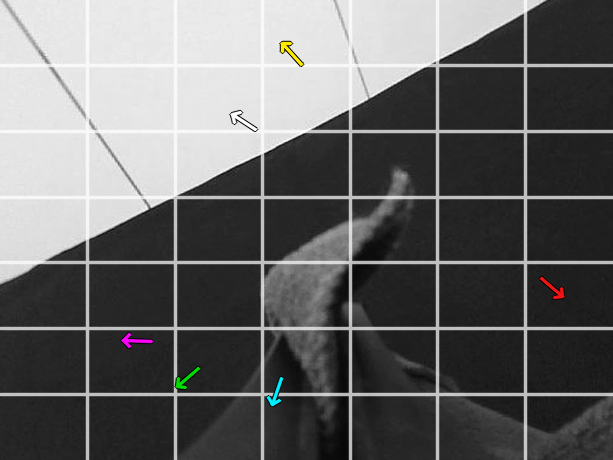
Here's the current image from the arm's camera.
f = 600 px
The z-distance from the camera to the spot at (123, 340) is 75.1 centimeters.
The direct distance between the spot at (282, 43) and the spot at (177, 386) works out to 50.0 centimeters.
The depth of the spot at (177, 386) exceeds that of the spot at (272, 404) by 58.0 centimeters.
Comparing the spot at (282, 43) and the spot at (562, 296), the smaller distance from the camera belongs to the spot at (562, 296).
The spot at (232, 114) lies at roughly 90.3 centimeters from the camera.
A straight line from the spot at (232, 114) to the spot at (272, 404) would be 85.2 centimeters long.
